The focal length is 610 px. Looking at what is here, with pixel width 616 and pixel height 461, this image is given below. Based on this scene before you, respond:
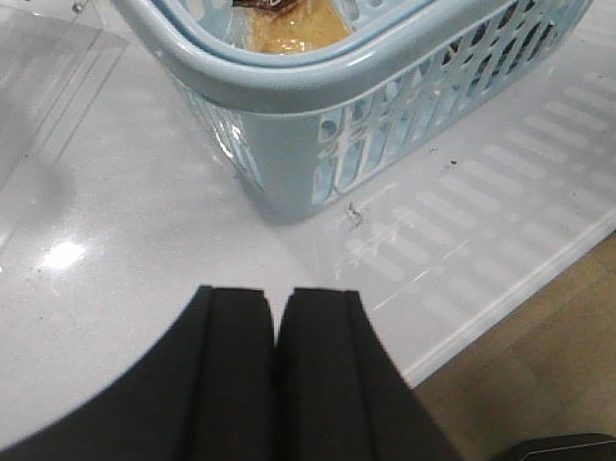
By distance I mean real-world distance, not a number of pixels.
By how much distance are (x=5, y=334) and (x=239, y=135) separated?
190mm

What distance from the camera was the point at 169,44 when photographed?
0.734 ft

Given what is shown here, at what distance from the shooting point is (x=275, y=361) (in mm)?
96

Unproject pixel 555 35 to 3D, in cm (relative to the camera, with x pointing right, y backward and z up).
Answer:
(15.9, -40.2, 12.6)

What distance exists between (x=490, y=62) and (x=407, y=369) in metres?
0.186

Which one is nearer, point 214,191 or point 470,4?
point 470,4

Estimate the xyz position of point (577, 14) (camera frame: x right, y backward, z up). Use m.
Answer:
(0.170, -0.393, 0.137)

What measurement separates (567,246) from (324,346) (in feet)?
1.071

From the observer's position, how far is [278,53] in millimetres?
383

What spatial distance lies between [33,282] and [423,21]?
285 mm

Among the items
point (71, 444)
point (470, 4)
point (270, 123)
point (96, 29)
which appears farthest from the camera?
point (96, 29)

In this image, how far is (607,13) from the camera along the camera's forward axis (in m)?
0.460

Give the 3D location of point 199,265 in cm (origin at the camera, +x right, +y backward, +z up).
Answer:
(-6.8, -38.5, -2.2)

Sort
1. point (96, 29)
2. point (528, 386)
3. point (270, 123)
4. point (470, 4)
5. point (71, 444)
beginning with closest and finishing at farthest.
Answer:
point (71, 444) < point (470, 4) < point (270, 123) < point (96, 29) < point (528, 386)

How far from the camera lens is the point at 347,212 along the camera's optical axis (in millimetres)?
397

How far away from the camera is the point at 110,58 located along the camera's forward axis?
1.501 feet

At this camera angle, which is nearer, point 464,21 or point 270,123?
point 464,21

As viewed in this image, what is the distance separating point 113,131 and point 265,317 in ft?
1.180

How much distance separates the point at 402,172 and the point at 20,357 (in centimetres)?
26.1

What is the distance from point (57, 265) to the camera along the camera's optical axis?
0.386 m

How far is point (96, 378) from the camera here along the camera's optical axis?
35.6cm

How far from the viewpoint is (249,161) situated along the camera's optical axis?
1.125 ft

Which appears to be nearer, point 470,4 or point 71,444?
point 71,444
